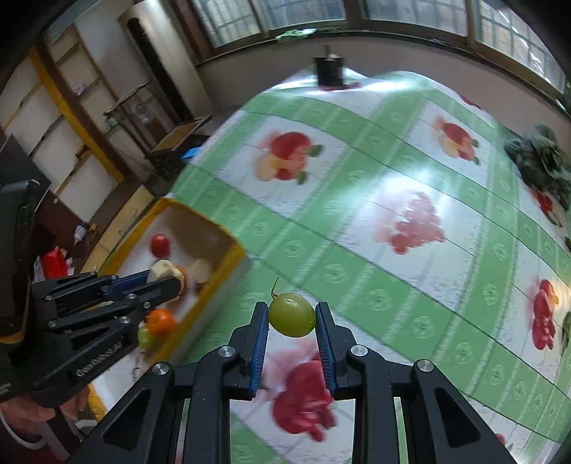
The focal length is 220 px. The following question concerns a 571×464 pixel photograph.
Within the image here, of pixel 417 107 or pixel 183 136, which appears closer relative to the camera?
pixel 417 107

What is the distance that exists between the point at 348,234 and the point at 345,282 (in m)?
0.05

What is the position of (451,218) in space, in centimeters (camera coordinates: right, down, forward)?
(18.8, -4.0, 19.8)

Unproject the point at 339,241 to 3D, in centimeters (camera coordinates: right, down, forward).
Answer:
(5.4, -1.3, 22.4)

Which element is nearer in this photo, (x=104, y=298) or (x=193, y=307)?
(x=104, y=298)

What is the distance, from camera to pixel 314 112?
28.4 cm

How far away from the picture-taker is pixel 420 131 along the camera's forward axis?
0.25 m

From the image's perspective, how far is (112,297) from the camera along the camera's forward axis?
0.13 meters

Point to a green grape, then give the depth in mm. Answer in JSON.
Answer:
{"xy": [292, 314], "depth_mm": 112}

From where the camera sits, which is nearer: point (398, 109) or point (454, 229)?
point (454, 229)

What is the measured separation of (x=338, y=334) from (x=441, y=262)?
0.16m

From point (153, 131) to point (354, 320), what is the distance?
183.6 centimetres

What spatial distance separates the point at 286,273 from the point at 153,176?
6.946 feet

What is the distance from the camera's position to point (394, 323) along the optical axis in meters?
0.17

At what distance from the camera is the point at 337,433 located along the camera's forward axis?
135 mm

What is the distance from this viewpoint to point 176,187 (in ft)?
1.07

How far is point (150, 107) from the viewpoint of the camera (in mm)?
1148

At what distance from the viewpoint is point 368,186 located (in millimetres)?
247
